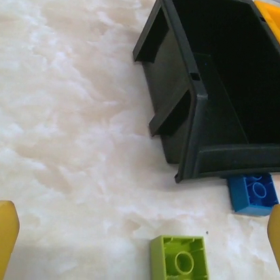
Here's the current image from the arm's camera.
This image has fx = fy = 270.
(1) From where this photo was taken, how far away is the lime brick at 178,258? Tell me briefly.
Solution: Around 17.8 cm.
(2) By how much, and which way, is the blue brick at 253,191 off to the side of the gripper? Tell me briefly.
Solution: 9.2 cm right, roughly.
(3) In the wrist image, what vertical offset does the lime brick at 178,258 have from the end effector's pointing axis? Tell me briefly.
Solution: Approximately 9.0 cm down.
